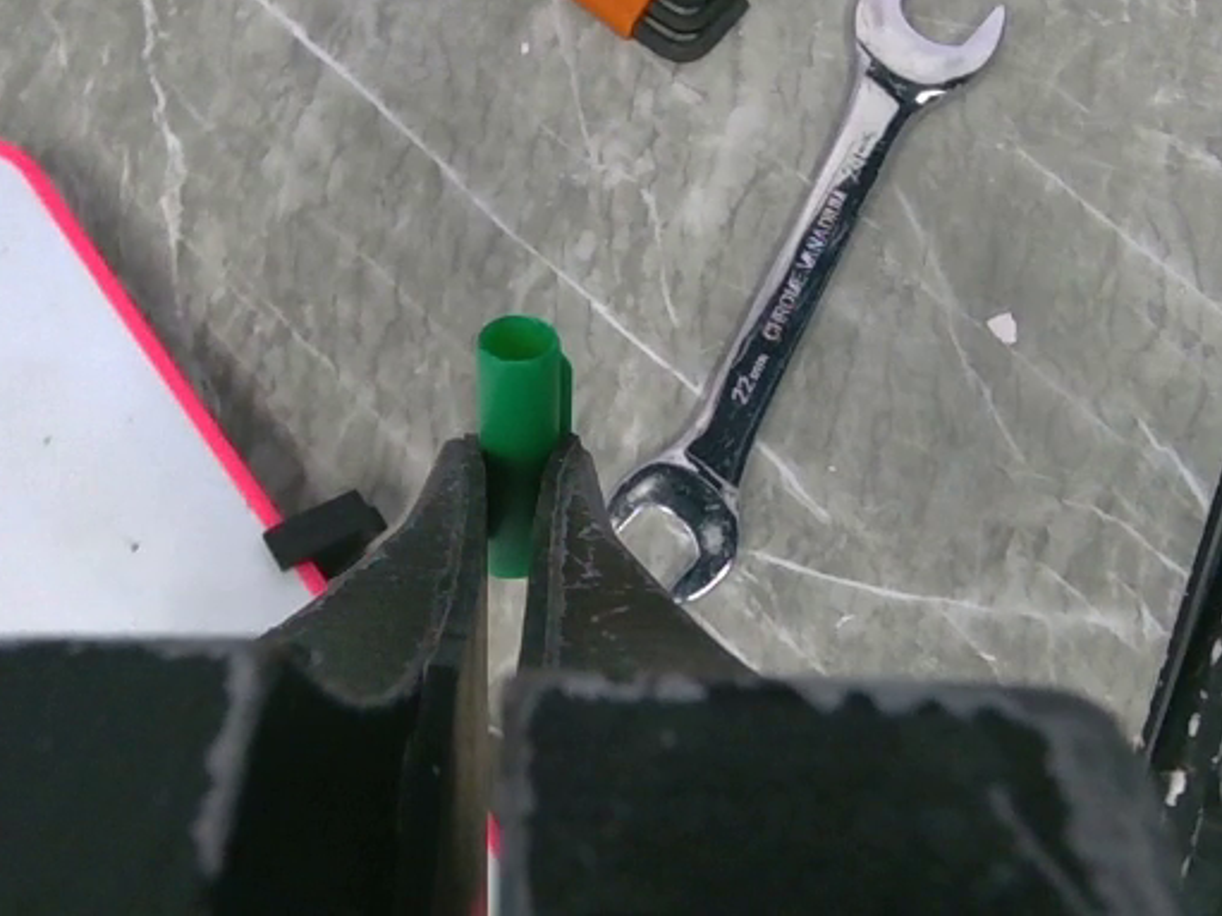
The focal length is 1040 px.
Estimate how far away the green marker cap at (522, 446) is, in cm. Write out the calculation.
Real span ≈ 1.0 cm
Endpoints: (481, 446), (558, 446)
Apparent span = 558 − 481 = 77 px
Depth = focal length × real span / apparent span = 1040 × 1.0 / 77 = 13.5 cm
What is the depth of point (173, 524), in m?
0.295
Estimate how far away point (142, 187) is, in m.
0.362
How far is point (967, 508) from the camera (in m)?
0.312
